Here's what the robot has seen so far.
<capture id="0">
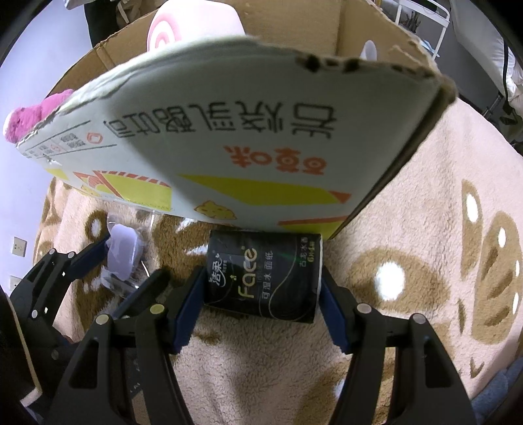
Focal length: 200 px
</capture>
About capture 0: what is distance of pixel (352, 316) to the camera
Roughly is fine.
7 cm.
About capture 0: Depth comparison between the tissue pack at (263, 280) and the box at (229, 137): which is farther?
The tissue pack, I'd say.
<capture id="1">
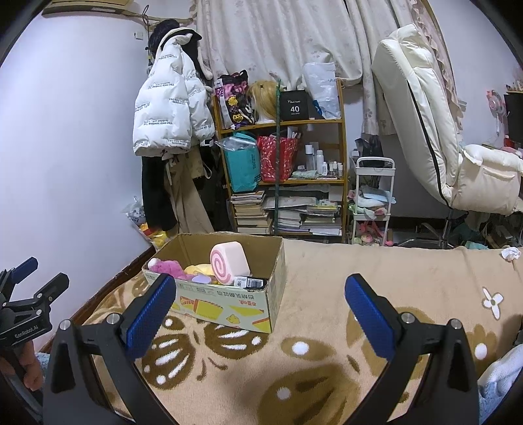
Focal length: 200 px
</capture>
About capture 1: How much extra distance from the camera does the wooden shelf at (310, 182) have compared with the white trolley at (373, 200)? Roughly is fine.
Roughly 17 cm.
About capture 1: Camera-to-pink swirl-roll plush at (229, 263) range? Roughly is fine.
I'd say 35 cm.
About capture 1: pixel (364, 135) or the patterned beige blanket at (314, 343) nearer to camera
That would be the patterned beige blanket at (314, 343).
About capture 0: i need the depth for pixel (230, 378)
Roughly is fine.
11 cm or so.
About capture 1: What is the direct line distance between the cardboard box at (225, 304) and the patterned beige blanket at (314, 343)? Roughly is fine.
16 cm or so.
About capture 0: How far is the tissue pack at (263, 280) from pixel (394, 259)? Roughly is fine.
~9 cm
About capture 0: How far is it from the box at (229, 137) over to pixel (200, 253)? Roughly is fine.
11 cm or so.
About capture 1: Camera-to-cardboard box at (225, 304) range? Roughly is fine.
Depth: 29 cm.
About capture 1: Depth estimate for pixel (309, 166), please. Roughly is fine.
Close to 111 cm.
